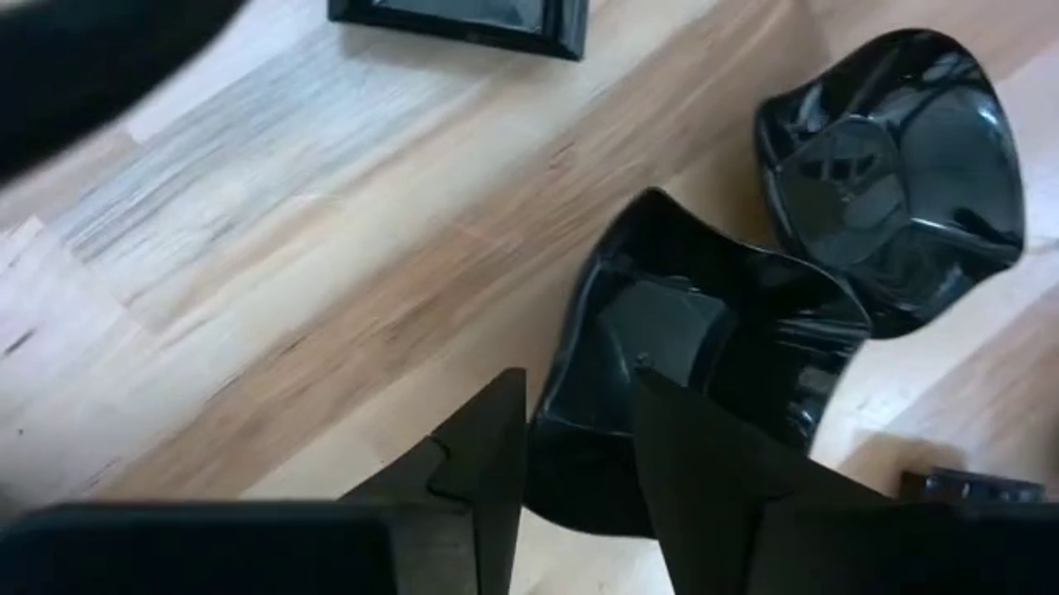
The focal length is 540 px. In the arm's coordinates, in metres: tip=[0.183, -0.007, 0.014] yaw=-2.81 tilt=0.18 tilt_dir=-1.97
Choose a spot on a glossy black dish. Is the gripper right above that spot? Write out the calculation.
Glossy black dish: at (887, 157)
Spot straight below the gripper: (543, 323)
Gap right in the picture ≈ 0.098 m
Gap up in the picture ≈ 0.051 m
Picture right, in the arm's axes = (cos(yaw), sin(yaw)) = (cos(-2.81), sin(-2.81)) = (-0.946, -0.326)
Picture up, in the arm's axes = (-sin(yaw), cos(yaw)) = (0.326, -0.946)
Move = gap right × picture right + gap up × picture up = 0.098 × (-0.946, -0.326) + 0.051 × (0.326, -0.946) = (-0.076, -0.080) m
Goal = tip + move = (0.183, -0.007) + (-0.076, -0.080) = (0.107, -0.087) m
Distance to move = √((-0.076)² + (-0.080)²) = 0.110 m
Lined up (within 0.02 m)? 0.110 ≥ 0.02, so no
